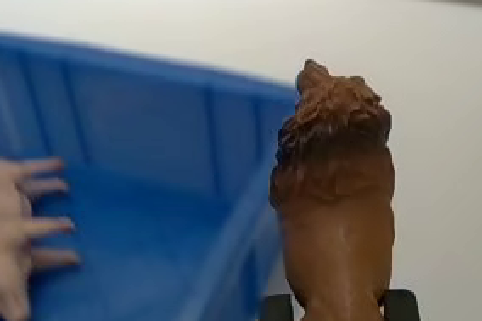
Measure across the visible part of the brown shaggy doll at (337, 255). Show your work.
True size ≈ 2.8 cm
Endpoints: (284, 255), (392, 255)
Apparent size = 392 − 284 = 108 px
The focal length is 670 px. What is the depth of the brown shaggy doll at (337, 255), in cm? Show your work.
Distance = focal length × true size / apparent size = 670 × 2.8 / 108 = 17.4 cm
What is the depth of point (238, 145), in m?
0.313
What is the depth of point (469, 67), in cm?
45.2
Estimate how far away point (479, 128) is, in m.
0.402
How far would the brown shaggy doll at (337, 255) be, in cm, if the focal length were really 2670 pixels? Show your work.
Distance = focal length × true size / apparent size = 2670 × 2.8 / 108 = 69.2 cm
